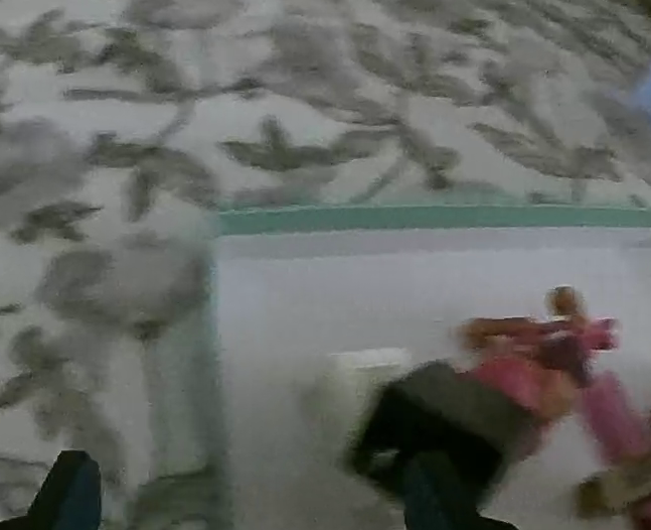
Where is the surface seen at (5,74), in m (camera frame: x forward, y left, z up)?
(0.279, 0.162, 0.102)

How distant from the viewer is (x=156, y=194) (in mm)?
260

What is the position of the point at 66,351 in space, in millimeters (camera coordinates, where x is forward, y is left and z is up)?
(215, 96, -32)

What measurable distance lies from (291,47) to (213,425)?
8.29 inches

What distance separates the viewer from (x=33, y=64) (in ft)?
0.938

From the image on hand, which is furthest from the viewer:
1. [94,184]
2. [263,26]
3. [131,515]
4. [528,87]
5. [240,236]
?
[528,87]

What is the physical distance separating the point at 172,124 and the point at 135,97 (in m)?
0.027

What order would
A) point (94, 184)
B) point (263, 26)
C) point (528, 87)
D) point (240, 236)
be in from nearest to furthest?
point (240, 236)
point (94, 184)
point (263, 26)
point (528, 87)

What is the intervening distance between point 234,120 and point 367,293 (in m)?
0.107

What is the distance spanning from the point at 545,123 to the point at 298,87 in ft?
0.488

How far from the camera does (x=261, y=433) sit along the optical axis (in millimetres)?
211

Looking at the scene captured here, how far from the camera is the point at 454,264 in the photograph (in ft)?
0.884

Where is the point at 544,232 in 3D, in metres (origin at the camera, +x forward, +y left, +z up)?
(0.278, -0.103, 0.016)

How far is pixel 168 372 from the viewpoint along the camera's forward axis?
219 mm

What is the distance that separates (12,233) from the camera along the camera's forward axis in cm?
23.5

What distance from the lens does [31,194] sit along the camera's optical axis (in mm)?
247

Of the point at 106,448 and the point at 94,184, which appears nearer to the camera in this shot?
the point at 106,448

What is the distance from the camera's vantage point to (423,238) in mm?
262

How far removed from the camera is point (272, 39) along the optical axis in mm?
327

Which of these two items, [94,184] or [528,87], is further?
[528,87]

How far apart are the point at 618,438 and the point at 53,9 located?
366mm

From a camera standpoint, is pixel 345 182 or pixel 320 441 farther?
pixel 345 182

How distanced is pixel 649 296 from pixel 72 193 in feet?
0.925
